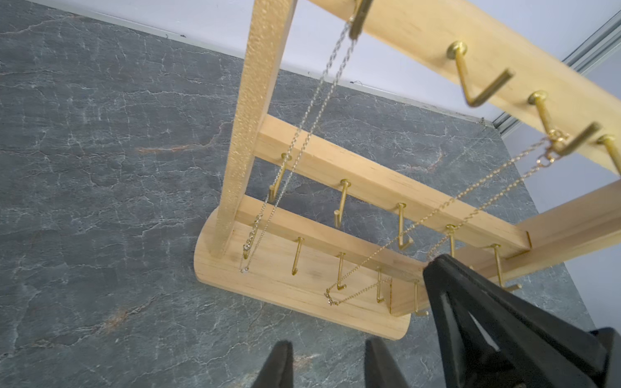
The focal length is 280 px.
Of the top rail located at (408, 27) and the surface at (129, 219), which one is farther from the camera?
surface at (129, 219)
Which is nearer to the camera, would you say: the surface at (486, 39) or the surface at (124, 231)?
surface at (486, 39)
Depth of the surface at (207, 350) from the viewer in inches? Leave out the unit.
10.1
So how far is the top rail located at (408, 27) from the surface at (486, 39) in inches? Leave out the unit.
1.1
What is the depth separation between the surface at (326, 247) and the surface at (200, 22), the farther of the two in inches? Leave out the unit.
8.3
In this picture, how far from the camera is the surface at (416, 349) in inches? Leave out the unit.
12.7
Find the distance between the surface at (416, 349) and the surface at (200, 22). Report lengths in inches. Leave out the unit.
21.3
